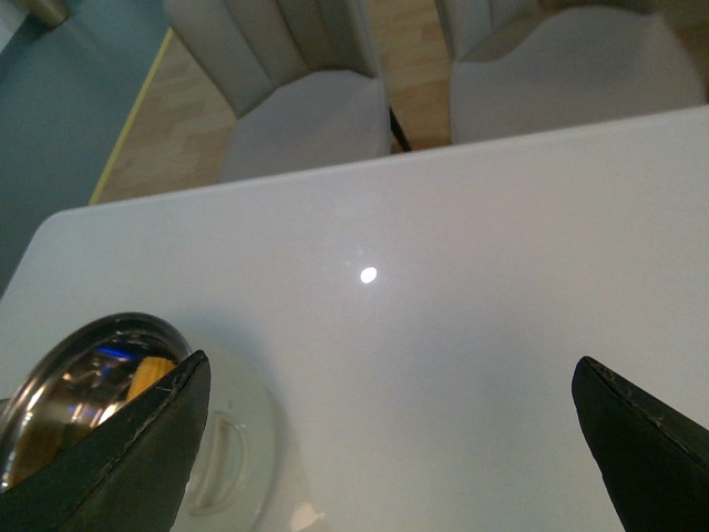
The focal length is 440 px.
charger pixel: no charger visible
